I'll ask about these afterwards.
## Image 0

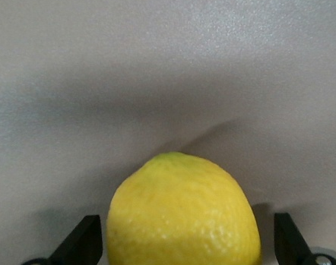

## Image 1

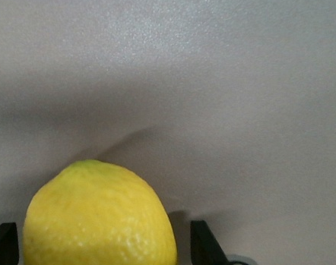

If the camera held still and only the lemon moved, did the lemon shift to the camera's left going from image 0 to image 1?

yes

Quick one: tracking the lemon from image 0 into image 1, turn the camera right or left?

left

